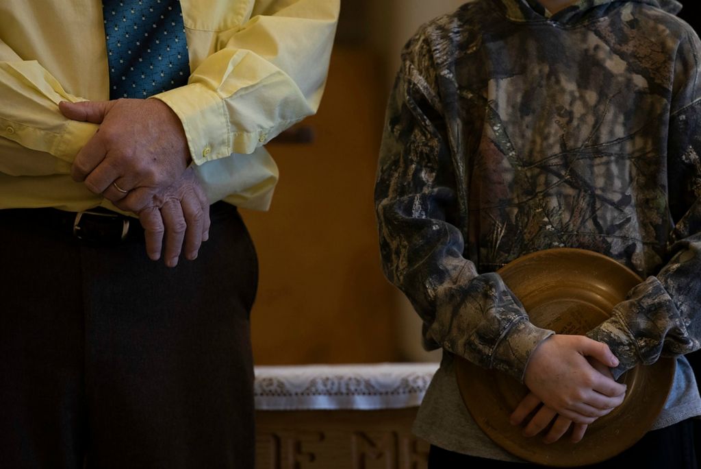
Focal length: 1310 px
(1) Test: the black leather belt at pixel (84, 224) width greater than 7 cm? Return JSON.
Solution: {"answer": false}
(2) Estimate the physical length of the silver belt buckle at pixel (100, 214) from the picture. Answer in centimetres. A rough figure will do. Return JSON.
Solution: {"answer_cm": 6}
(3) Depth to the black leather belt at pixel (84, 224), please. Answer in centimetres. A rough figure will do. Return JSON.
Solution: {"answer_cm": 144}
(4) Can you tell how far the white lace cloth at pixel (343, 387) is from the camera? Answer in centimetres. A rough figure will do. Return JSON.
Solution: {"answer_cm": 203}
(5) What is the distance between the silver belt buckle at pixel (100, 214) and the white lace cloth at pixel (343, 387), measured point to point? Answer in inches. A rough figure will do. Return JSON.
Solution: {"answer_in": 27}
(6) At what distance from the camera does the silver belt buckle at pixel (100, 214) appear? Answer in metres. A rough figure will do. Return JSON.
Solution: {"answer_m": 1.44}
